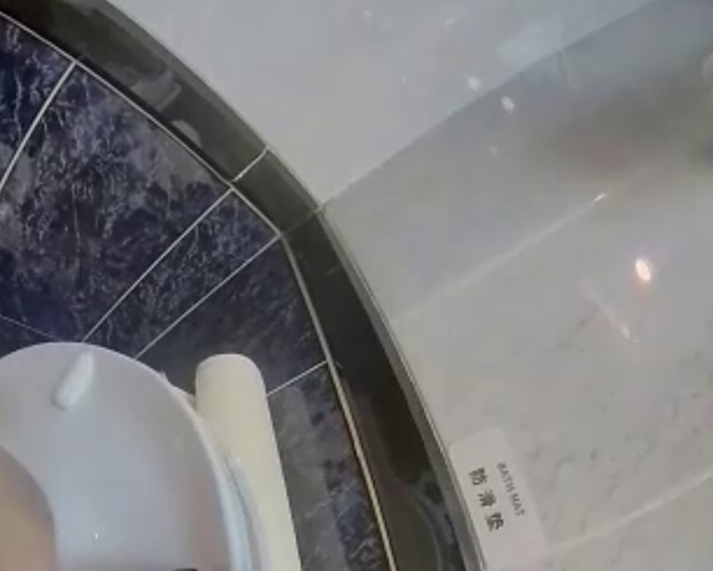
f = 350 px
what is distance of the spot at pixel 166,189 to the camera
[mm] 406 mm.
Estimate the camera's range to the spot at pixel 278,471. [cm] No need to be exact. Roughly 29 cm.
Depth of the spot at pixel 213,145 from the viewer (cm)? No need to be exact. Close to 40 cm.
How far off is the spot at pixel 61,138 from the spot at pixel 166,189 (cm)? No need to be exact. Best guess: 14 cm.
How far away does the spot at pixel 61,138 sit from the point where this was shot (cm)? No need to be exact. The spot at pixel 61,138 sits about 31 cm away.
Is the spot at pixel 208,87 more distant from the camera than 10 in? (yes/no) yes
